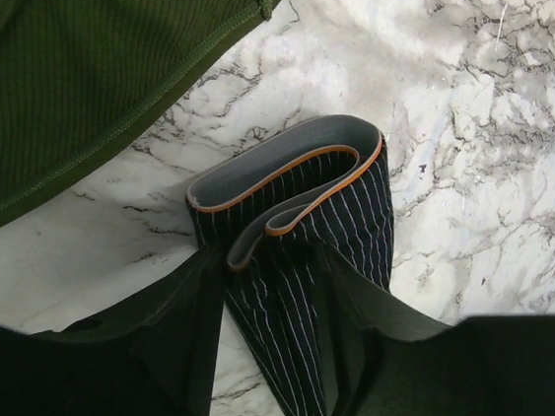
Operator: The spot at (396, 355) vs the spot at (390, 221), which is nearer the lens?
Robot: The spot at (396, 355) is nearer.
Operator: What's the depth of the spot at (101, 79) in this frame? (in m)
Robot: Roughly 0.117 meters.
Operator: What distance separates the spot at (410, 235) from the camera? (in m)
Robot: Approximately 0.239 meters.
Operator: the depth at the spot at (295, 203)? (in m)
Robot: Estimated at 0.142 meters.
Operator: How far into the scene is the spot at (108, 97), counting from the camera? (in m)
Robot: About 0.121 meters from the camera.
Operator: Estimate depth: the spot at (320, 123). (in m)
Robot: About 0.162 meters.
